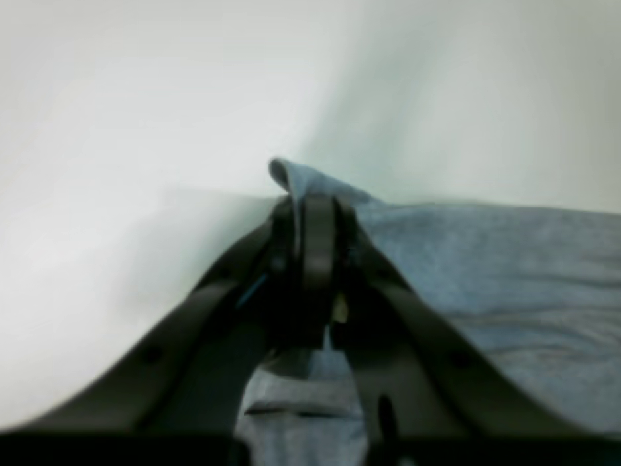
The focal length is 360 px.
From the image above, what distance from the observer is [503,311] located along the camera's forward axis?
0.669 feet

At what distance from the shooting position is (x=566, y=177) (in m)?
0.232

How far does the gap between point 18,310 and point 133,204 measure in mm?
63

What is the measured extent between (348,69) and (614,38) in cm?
19.7

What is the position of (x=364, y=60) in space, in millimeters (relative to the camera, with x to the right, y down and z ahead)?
(27, -86, 181)

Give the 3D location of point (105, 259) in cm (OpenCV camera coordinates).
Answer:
(-8.9, 1.1, 15.6)

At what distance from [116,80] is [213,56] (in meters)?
0.041

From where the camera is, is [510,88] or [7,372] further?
[510,88]

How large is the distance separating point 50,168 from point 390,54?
0.539ft

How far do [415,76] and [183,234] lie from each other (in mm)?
143

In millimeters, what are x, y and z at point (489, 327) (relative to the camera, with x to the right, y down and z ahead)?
(101, 54, 201)

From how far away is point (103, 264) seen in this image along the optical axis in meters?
0.156

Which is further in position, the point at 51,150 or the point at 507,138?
the point at 507,138

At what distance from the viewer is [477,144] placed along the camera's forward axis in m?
0.207

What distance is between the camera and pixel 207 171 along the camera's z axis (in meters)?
0.164

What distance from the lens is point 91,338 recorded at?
0.517 feet

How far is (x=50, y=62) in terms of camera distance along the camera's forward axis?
0.141m

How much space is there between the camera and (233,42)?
0.527ft

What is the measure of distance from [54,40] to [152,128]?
4.6 centimetres

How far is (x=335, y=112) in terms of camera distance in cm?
17.9

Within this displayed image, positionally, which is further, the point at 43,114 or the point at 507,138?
the point at 507,138
